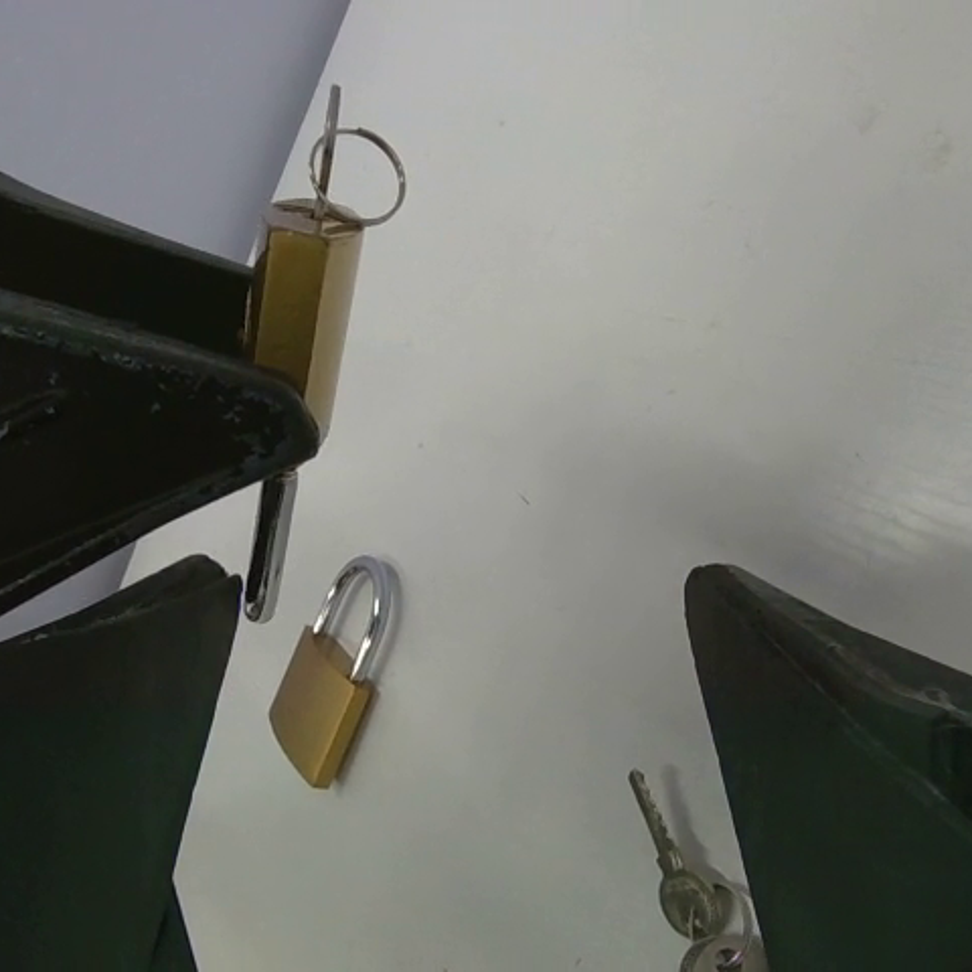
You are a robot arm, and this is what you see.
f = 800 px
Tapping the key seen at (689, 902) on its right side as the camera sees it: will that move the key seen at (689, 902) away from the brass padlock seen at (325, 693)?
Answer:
no
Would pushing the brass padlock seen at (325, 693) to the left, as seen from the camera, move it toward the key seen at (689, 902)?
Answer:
no
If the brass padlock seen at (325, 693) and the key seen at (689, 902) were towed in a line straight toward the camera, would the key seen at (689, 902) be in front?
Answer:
yes
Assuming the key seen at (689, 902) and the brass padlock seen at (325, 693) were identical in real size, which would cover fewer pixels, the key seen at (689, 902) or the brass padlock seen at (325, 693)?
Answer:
the brass padlock
